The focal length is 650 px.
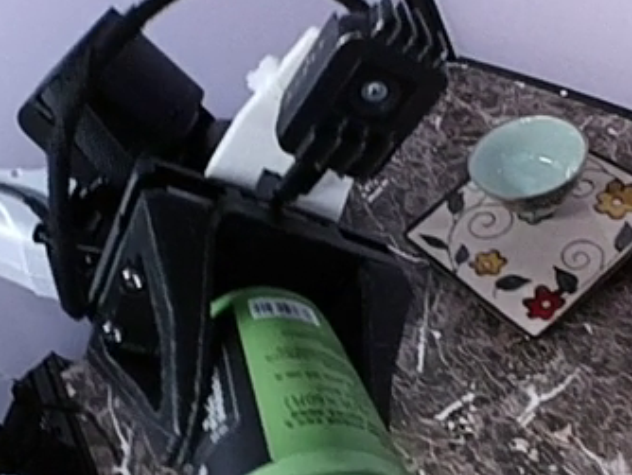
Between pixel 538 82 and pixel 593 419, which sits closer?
pixel 593 419

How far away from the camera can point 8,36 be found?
2.139 feet

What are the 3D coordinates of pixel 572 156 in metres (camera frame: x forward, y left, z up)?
(0.590, -0.247, 0.081)

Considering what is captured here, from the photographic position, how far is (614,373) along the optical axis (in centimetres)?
48.3

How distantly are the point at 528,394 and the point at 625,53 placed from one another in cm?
40.6

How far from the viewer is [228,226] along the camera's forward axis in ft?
0.666

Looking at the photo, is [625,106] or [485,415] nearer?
[485,415]

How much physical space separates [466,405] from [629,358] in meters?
0.144

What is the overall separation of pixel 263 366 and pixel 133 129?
0.147 m

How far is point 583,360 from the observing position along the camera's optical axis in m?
0.504

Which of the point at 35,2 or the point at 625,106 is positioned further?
the point at 625,106

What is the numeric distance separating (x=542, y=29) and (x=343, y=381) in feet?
2.379

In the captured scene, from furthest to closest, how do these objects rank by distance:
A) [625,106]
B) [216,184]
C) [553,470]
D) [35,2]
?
[625,106] → [35,2] → [553,470] → [216,184]

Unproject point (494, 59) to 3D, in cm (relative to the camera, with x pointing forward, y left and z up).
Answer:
(88.4, -25.7, 25.5)

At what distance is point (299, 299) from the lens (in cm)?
19.1

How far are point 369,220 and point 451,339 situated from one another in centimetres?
20.8

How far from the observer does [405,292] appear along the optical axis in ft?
0.722

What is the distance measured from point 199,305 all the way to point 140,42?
14.1cm

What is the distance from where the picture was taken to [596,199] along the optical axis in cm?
60.4

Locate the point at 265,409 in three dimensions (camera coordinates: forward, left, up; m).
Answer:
(0.134, 0.010, -0.036)

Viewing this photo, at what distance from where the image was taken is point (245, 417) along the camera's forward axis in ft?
0.439

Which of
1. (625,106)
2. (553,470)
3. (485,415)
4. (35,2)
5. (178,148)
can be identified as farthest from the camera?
(625,106)

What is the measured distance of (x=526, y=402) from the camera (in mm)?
501
